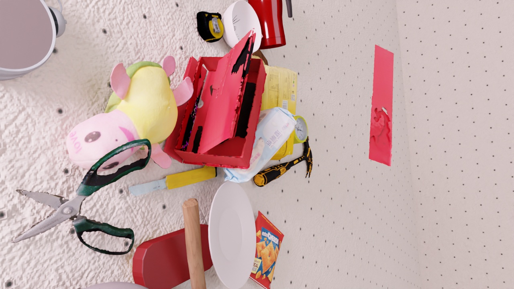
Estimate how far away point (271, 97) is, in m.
0.834
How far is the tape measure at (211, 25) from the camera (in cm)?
76.4
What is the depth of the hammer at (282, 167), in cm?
99.8
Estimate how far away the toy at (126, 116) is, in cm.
56.4
